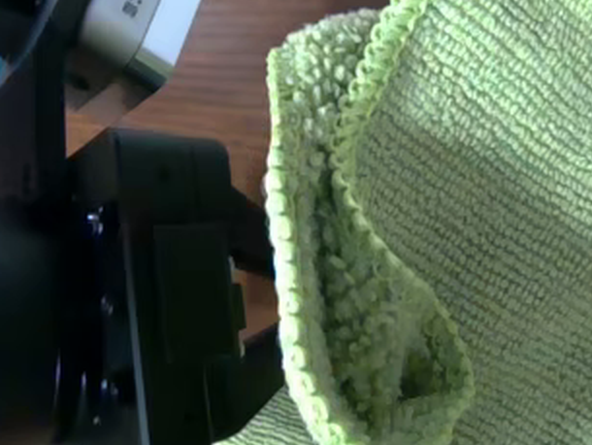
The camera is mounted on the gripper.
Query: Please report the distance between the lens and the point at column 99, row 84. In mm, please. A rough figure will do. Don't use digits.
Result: one hundred sixty-three millimetres
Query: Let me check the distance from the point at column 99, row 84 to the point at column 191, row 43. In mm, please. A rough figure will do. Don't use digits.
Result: one hundred thirty-five millimetres
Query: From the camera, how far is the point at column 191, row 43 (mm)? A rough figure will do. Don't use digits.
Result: two hundred ninety millimetres
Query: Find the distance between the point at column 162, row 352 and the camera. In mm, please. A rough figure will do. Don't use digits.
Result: one hundred twenty-one millimetres
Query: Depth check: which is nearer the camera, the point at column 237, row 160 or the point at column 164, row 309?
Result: the point at column 164, row 309
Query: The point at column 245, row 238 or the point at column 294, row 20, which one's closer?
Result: the point at column 245, row 238
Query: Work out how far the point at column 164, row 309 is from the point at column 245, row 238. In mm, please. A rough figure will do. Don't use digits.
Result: forty-eight millimetres
